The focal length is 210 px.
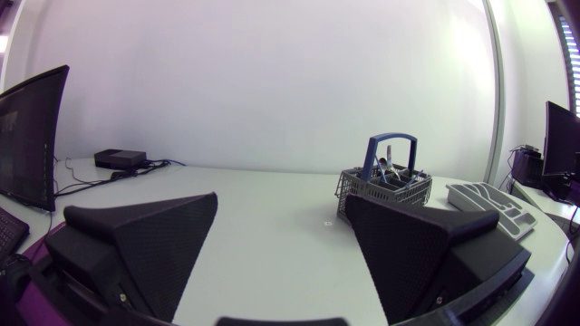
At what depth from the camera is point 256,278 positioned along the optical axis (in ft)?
0.876

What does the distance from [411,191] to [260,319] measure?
1.196ft

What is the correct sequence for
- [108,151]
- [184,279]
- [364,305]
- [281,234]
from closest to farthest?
[184,279] → [364,305] → [281,234] → [108,151]

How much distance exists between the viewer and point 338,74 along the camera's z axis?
75.9cm

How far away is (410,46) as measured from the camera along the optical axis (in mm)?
740

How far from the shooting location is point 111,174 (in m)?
0.554

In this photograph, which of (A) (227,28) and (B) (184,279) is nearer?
(B) (184,279)

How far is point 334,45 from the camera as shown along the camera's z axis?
735mm

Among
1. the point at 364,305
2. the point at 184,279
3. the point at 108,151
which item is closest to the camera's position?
the point at 184,279

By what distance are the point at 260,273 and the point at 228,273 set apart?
5.0 cm

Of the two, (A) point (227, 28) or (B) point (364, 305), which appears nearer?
(B) point (364, 305)

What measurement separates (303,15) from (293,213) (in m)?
0.732

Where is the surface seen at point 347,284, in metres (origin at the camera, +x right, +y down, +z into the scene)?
(0.102, 0.211, 0.253)

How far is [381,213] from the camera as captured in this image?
0.250 ft

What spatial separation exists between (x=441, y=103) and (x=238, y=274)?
43.76 inches

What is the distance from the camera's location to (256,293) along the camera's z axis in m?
0.235

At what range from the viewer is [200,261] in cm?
28.6

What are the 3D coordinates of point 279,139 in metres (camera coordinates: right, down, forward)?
(-0.007, -0.030, 0.795)

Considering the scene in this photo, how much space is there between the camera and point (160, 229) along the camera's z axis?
0.200 ft

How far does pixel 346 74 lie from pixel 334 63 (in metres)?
0.064

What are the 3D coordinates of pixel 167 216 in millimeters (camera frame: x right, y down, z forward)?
(-43, 26, 65)

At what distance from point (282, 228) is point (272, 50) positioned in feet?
2.080

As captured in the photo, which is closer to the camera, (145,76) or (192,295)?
(192,295)
